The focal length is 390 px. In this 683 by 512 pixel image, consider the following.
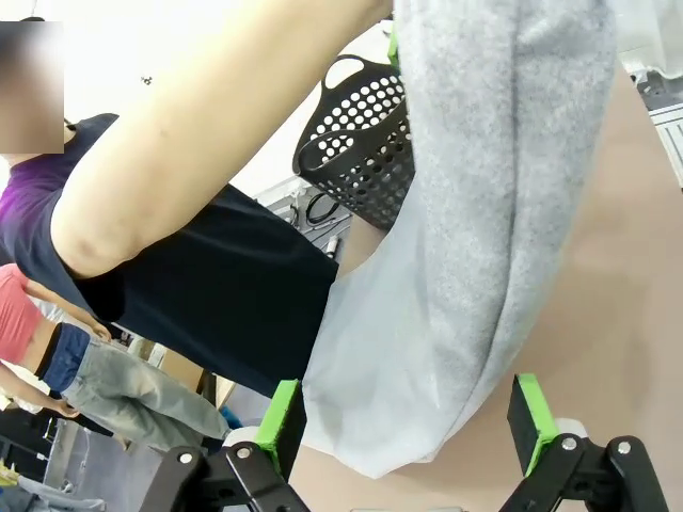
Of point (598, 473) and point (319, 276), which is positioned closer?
point (598, 473)

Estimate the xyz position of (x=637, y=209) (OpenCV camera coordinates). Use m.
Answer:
(0.373, -0.065, 0.384)

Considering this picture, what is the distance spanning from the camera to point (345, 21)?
5.14 inches

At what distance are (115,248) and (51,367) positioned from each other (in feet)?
5.561

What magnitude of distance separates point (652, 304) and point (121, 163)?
49.4 centimetres

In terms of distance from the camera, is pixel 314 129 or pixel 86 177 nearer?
pixel 86 177

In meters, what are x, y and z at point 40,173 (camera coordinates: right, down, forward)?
(-0.415, -0.121, 0.408)

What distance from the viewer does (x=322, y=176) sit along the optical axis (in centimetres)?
53.8

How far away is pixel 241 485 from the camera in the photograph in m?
0.081

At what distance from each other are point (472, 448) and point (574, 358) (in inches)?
5.97

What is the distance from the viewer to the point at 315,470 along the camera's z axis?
1.647 feet

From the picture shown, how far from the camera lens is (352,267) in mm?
691

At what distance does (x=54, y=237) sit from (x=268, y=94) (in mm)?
252

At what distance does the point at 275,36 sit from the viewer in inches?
5.27

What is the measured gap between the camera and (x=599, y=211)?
0.422 meters

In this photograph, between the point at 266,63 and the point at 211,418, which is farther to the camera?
the point at 211,418

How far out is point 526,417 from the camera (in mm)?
101
